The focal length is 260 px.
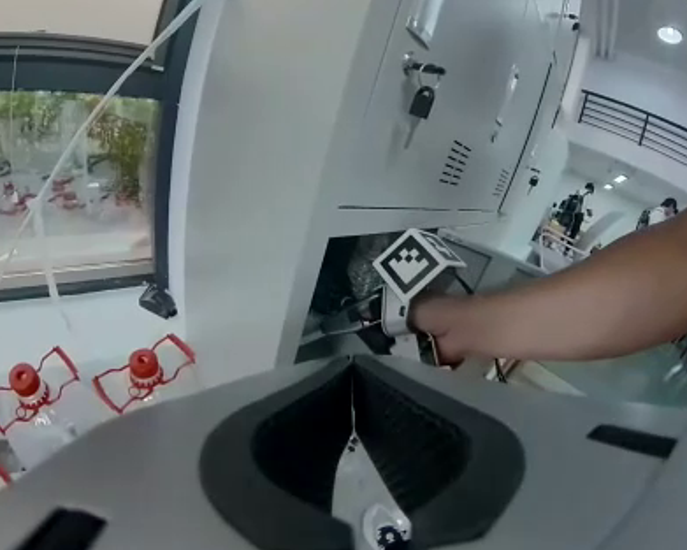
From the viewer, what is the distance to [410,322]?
0.30m

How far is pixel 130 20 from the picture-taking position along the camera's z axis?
0.38 metres

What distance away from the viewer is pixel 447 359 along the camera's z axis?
319 millimetres

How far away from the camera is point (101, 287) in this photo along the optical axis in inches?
28.45

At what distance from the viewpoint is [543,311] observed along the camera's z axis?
9.49 inches

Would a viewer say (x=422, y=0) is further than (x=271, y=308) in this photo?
No

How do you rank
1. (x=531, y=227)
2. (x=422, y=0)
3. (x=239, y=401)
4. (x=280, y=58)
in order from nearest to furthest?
(x=239, y=401)
(x=422, y=0)
(x=280, y=58)
(x=531, y=227)

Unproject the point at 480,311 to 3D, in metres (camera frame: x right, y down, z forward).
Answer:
(0.151, 0.044, 0.279)

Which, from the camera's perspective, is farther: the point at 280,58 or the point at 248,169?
the point at 248,169

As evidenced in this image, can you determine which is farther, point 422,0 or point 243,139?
point 243,139

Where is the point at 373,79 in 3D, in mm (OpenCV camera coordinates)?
(24, -153, 174)

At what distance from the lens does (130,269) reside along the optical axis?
0.80 m

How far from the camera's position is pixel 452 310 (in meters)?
0.29

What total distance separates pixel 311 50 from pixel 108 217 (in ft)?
3.14

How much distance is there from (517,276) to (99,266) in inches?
46.69

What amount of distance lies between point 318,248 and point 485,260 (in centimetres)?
30.8

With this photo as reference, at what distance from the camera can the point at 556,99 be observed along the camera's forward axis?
0.61 m

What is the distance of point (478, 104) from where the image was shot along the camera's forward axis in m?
0.30

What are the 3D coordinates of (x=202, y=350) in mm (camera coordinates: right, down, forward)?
(-308, 175, 550)

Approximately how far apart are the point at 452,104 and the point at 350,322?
0.30 meters

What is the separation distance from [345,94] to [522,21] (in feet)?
1.36

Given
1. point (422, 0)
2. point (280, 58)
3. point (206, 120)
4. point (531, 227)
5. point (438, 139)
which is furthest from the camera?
point (531, 227)

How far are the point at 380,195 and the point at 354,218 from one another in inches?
1.56
